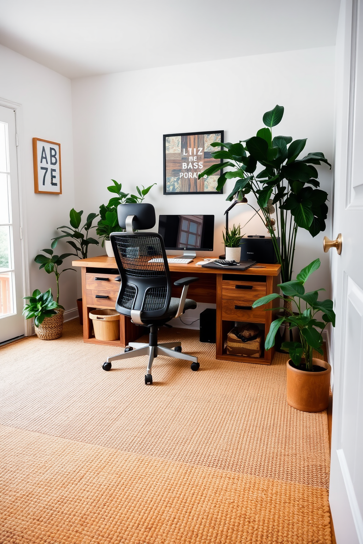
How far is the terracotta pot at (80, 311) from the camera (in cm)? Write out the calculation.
Opposite edges: (79, 298), (80, 324)
Actual size ~ 27.9 cm
Size in the image = sqrt((80 - 79)**2 + (324 - 298)**2) = 26 px
Focal length ~ 390 px
Distance = focal length * actual size / size in the image = 390 * 27.9 / 26 = 418.5 cm
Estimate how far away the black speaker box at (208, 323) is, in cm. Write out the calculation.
Opposite edges: (207, 308), (207, 342)
Actual size ~ 30.6 cm
Size in the image = 342 - 308 = 34 px
Distance = focal length * actual size / size in the image = 390 * 30.6 / 34 = 351.0 cm
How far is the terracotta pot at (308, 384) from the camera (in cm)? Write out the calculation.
Opposite edges: (312, 357), (312, 412)
Actual size ~ 31.3 cm
Size in the image = 412 - 357 = 55 px
Distance = focal length * actual size / size in the image = 390 * 31.3 / 55 = 221.9 cm
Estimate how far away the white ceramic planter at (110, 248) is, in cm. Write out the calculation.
Opposite edges: (106, 240), (111, 257)
Actual size ~ 17.0 cm
Size in the image = sqrt((111 - 106)**2 + (257 - 240)**2) = 18 px
Distance = focal length * actual size / size in the image = 390 * 17.0 / 18 = 368.3 cm
